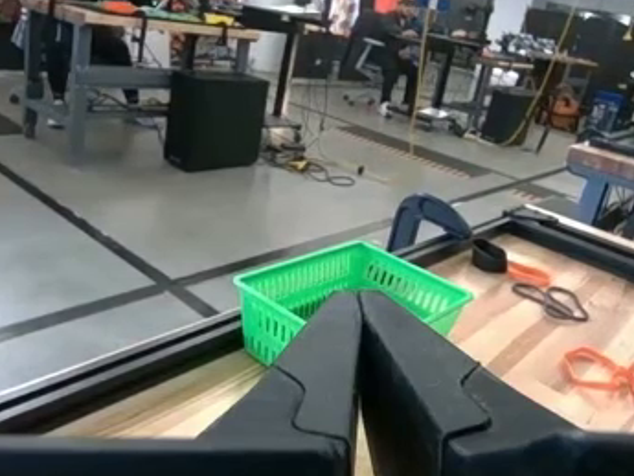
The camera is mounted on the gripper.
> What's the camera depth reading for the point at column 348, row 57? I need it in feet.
17.4
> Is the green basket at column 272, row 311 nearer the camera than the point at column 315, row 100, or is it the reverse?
green basket at column 272, row 311
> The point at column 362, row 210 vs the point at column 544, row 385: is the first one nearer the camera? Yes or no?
no
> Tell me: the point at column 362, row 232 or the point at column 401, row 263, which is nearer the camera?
point at column 401, row 263
